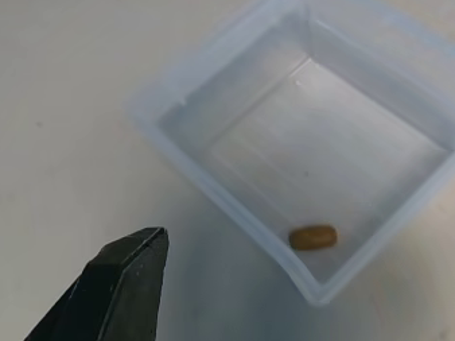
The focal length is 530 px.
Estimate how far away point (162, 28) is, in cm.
31.5
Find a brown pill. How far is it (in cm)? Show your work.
Location: (311, 237)
Edges: (288, 237), (337, 237)
Apparent span = 337 − 288 = 49 px
Real span ≈ 2.1 cm
Depth = focal length × real span ÷ apparent span = 530 × 2.1 ÷ 49 = 22.7 cm
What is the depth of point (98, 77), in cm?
30.5
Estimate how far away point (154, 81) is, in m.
0.296
